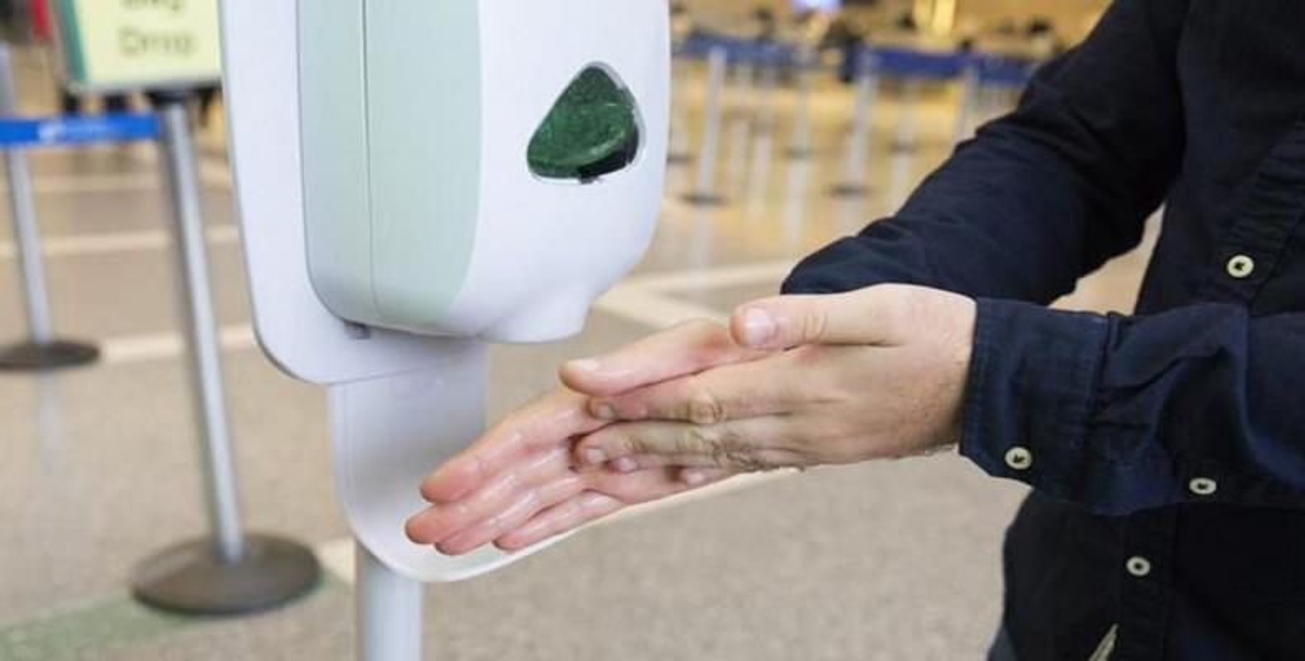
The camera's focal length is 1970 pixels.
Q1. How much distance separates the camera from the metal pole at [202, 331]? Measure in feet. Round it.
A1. 11 ft

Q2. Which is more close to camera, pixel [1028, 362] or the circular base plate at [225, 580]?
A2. Pixel [1028, 362]

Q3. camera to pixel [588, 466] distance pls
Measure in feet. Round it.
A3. 6 ft

